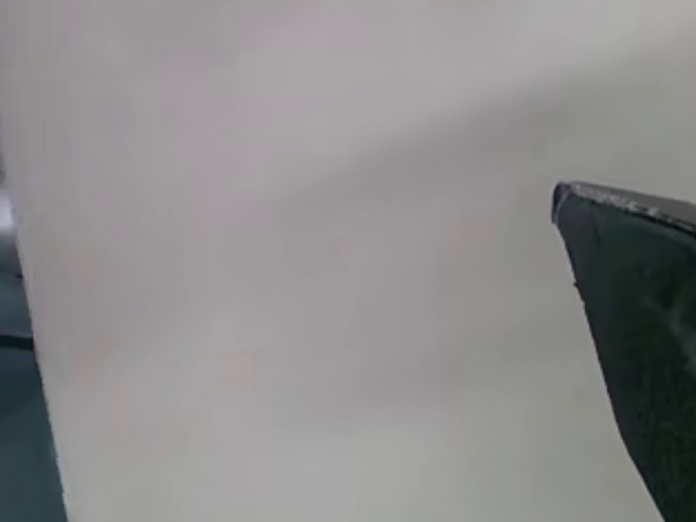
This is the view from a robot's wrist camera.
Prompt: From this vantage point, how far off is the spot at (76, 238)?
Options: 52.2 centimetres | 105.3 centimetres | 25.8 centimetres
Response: 25.8 centimetres

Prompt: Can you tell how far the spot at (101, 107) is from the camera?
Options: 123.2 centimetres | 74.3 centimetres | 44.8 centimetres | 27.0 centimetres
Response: 27.0 centimetres

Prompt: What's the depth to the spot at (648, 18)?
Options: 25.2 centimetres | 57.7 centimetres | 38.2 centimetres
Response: 25.2 centimetres

